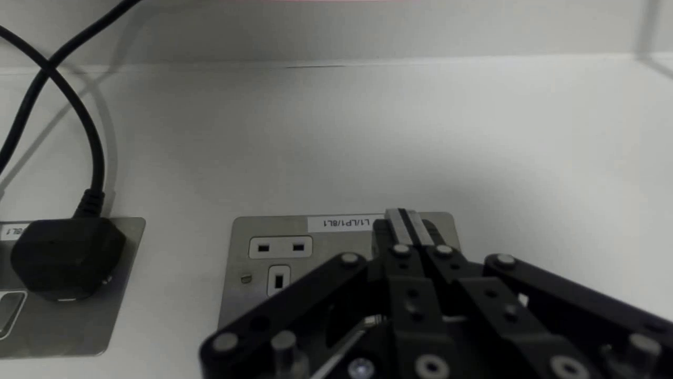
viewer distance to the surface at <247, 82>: 32 cm
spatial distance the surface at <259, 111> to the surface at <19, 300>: 20 cm
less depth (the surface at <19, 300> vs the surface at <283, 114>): the surface at <19, 300>
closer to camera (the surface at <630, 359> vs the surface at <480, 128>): the surface at <630, 359>
